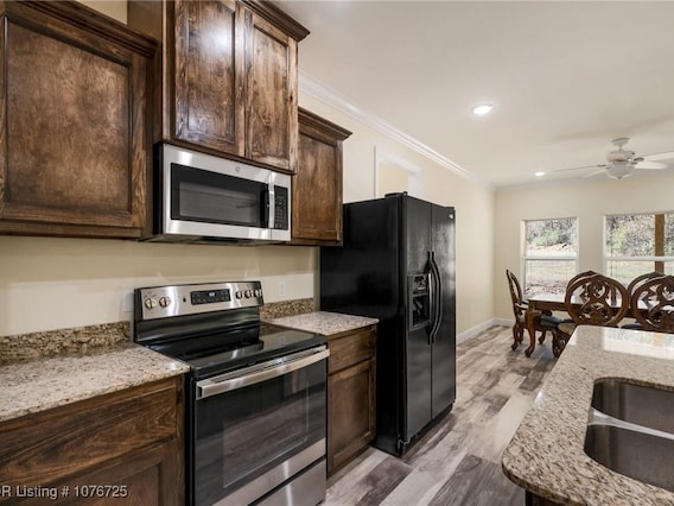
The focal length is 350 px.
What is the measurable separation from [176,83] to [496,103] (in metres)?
2.67

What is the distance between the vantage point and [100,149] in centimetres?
138

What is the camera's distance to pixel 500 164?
5.07m

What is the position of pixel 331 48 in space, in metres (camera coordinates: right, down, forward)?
(-0.04, -1.33, 2.24)

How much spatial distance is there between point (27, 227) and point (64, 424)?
0.70m

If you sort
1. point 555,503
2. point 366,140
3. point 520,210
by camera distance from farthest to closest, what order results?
point 520,210 → point 366,140 → point 555,503

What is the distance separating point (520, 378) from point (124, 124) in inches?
164

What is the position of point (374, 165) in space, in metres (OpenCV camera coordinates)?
(0.36, -0.85, 3.41)

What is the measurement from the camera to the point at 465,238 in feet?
17.6

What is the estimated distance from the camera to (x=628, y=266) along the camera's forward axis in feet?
18.0

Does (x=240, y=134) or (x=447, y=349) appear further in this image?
(x=447, y=349)

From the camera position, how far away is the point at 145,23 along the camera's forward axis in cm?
158

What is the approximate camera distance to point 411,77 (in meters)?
2.61

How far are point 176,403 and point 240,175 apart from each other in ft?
3.55

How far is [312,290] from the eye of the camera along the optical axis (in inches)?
108

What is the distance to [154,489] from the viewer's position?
1250 mm

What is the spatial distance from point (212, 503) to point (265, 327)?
0.93m

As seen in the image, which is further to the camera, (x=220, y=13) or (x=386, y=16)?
(x=386, y=16)

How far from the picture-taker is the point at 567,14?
6.42 feet

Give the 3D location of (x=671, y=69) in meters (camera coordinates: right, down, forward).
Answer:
(2.34, -1.29, 2.54)

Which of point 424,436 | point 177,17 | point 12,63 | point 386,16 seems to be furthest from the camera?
point 424,436

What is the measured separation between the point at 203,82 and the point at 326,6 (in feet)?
2.75

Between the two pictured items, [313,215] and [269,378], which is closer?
[269,378]
